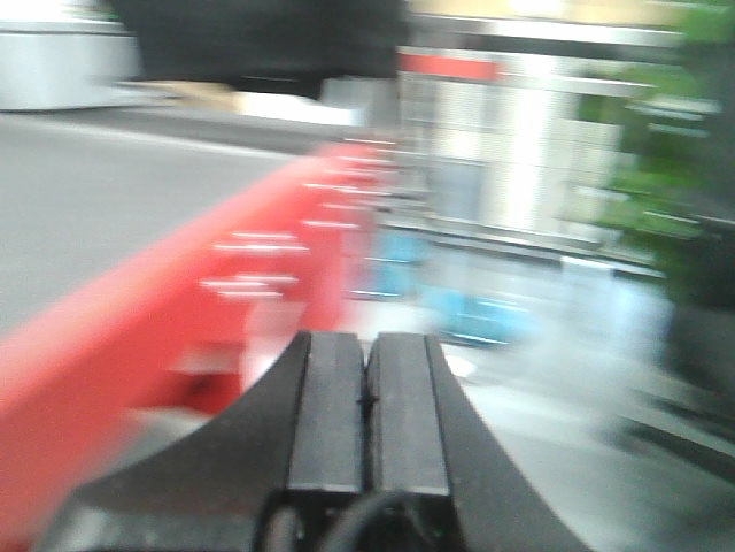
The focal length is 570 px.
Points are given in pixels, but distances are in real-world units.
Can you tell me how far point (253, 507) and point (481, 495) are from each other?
0.094 ft

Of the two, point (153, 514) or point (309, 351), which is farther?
point (309, 351)

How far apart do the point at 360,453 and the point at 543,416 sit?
1.77 metres

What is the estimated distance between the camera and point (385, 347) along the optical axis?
0.347ft

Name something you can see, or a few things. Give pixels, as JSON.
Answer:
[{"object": "grey tabletop", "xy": [103, 208]}]

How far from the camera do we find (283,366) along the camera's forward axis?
4.05 inches

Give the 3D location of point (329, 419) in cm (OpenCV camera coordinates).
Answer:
(-0.4, 2.6, 8.6)

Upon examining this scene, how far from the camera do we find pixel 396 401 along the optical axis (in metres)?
0.09

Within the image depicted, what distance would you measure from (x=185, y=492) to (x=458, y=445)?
3.8cm

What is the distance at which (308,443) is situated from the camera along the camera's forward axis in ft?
0.26

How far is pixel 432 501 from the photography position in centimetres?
7.2

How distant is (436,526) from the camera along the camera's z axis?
7.0cm

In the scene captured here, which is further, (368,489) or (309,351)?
(309,351)

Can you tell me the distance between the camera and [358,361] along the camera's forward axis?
10.4cm

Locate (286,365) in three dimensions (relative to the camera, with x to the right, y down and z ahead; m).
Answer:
(-0.012, 0.021, 0.103)

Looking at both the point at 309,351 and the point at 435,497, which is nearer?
the point at 435,497

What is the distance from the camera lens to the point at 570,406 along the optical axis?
1737 mm
